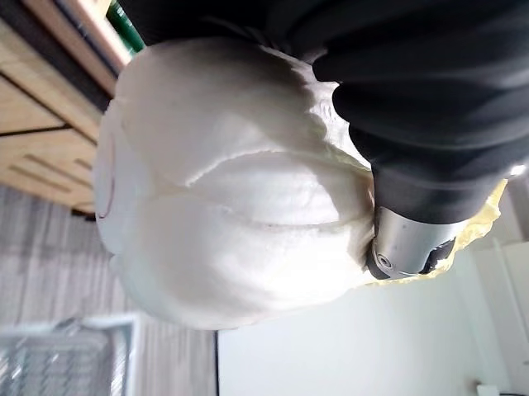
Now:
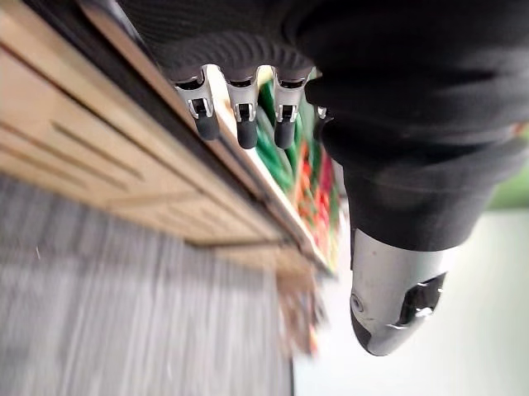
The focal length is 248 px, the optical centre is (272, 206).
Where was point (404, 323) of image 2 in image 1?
on the gripper
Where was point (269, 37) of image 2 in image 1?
on the gripper
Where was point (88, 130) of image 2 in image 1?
out of view
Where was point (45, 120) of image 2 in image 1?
out of view
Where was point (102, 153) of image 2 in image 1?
out of view
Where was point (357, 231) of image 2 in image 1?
on the gripper
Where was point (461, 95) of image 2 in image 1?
on the gripper
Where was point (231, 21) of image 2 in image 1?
on the gripper
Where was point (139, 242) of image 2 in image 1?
out of view
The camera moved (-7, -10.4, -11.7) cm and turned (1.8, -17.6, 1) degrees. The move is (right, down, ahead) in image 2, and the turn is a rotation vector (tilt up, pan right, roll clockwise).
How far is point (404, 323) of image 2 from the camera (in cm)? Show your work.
In image 1: it moves with the camera, so can't triangulate
Depth ≈ 10.8 cm
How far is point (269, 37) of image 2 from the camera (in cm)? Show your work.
In image 1: it moves with the camera, so can't triangulate
Depth ≈ 6.4 cm
